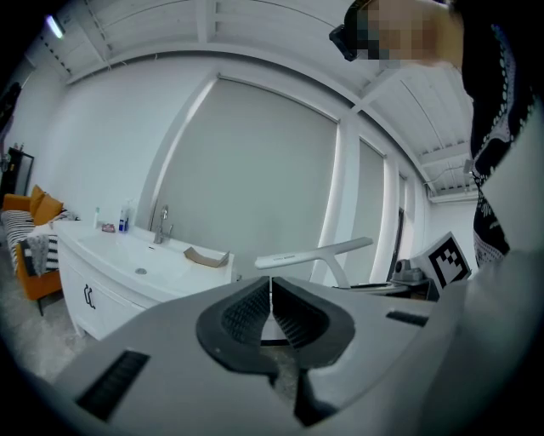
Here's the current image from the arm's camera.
what is distance of the point at <205, 147> to the camera
Use cm. Number only.
98.9
What's the spatial distance between the squeegee at <314, 253> and the point at <350, 227>? Use cm. Number only.
118.4
How far apart, point to point, are the point at <235, 168> and the point at <281, 226>? Use cm. Number only.
66.0
Who is nearer to the camera, the point at <235, 168> or the squeegee at <314, 253>?
squeegee at <314, 253>
What's the straight distance from the point at <269, 226> over to the point at <205, 147>? Use cm. Number only.
91.9
what's the real distance the point at <221, 144> to the point at <348, 173>
Use cm. Number only.
128.1
